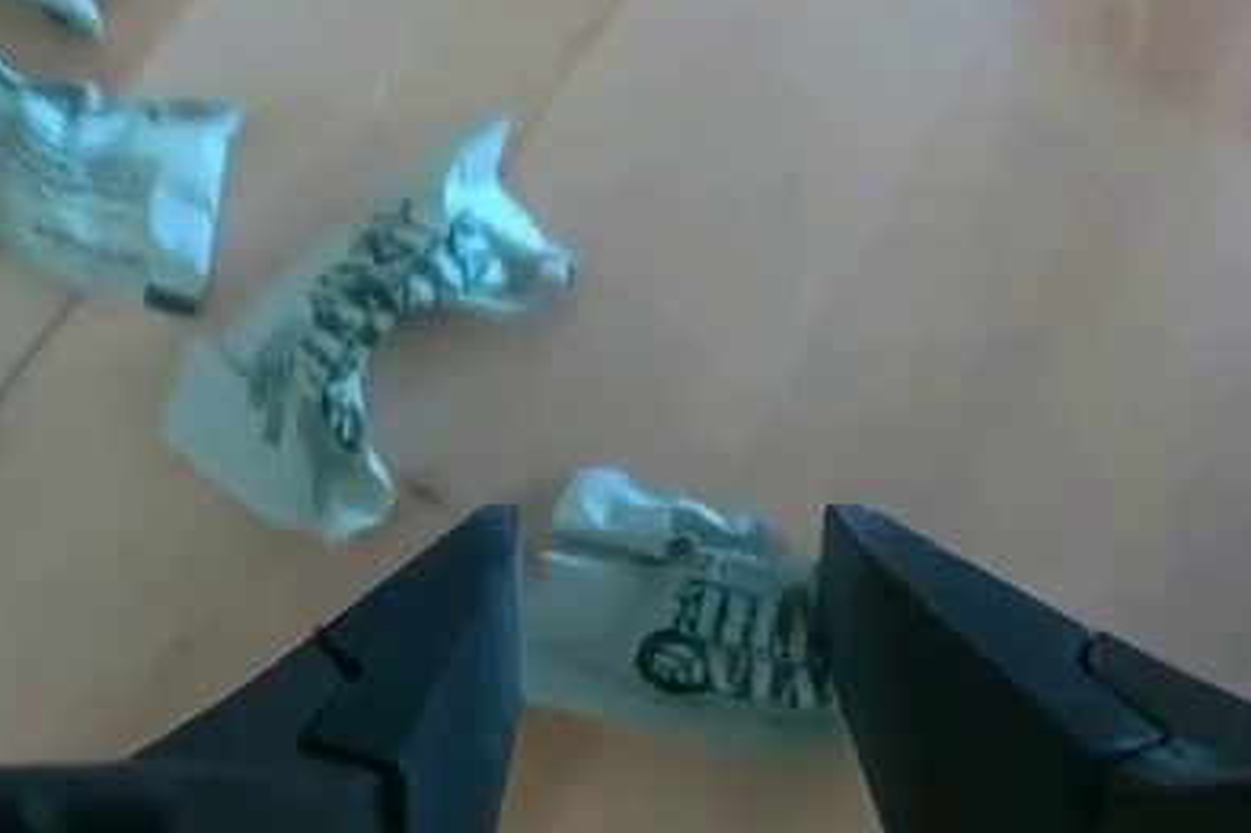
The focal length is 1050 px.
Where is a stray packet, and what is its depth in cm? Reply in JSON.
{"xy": [671, 627], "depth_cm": 10.3}
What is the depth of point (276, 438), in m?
0.111
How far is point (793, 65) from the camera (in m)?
0.130
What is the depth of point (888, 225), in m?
0.125
